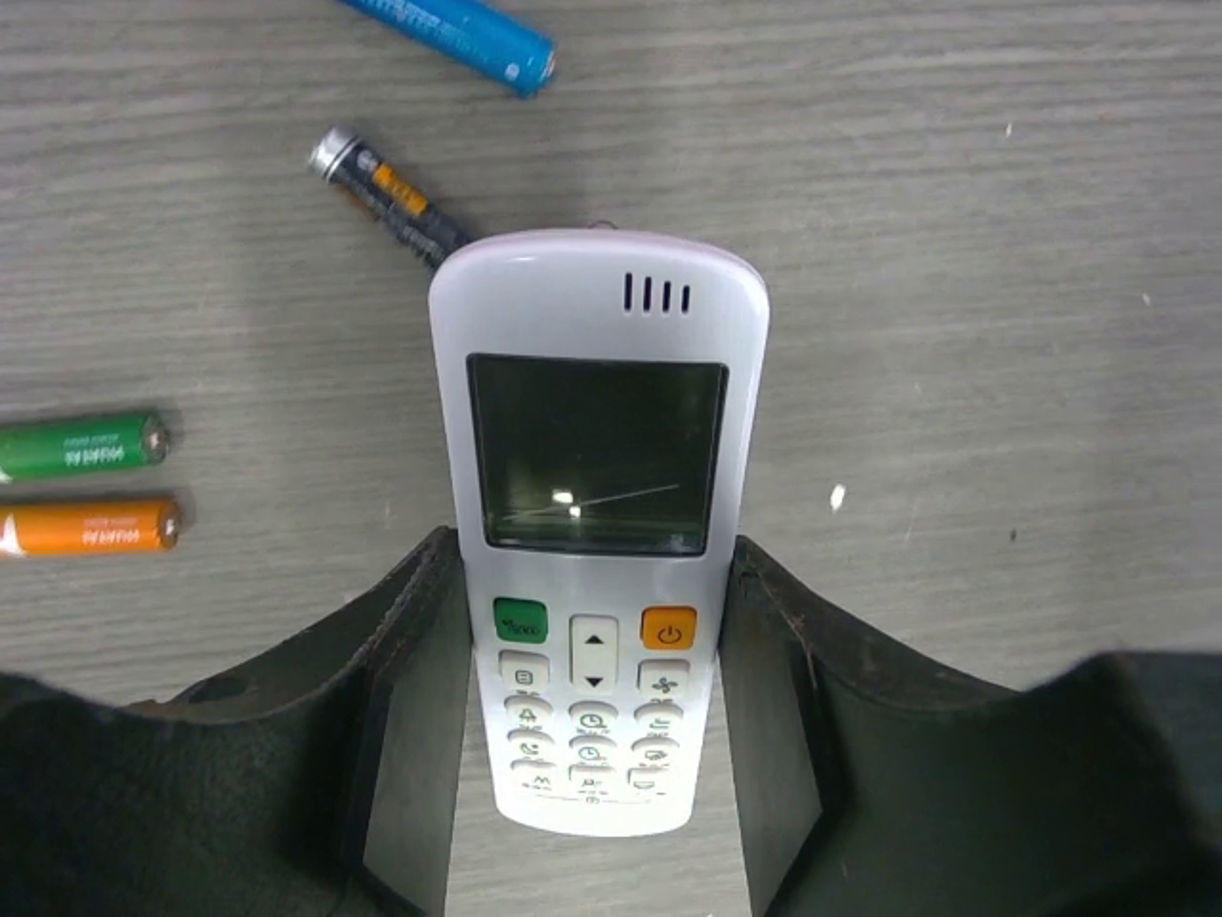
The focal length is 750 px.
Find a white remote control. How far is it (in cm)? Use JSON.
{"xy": [600, 352], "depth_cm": 10.0}
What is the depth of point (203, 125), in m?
0.13
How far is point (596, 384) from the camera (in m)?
0.10
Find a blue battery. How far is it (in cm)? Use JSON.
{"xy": [464, 29], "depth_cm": 12.3}
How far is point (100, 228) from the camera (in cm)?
13.4
